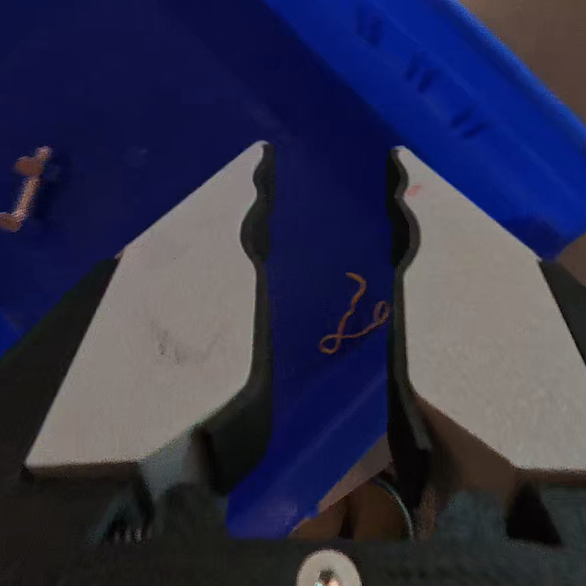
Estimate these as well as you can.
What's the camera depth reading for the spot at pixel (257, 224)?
roughly 105 mm
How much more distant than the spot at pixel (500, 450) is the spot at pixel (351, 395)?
roughly 146 mm
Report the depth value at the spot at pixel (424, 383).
roughly 75 mm
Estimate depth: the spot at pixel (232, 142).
roughly 244 mm
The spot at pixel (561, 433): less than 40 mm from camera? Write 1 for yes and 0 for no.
0
